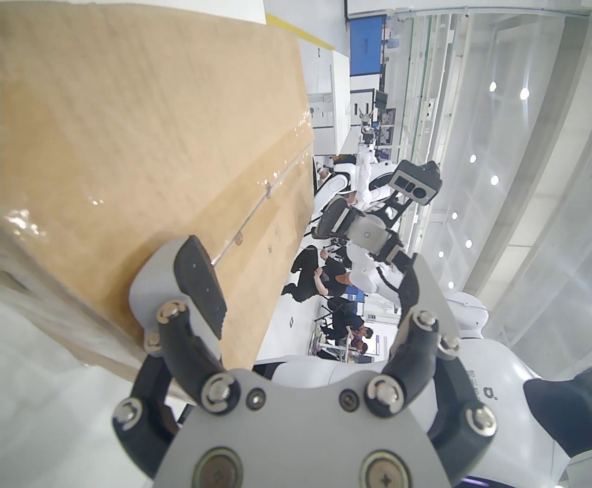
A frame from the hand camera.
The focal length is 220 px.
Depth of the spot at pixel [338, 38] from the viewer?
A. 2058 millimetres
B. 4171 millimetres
B
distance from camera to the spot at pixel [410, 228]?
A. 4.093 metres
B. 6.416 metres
B
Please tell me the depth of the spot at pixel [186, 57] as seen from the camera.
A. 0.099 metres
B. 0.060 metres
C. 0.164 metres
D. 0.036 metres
A
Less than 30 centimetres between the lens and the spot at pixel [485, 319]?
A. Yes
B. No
B
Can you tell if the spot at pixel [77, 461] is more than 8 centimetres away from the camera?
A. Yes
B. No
A
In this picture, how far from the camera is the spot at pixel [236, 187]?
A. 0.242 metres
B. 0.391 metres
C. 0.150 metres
C
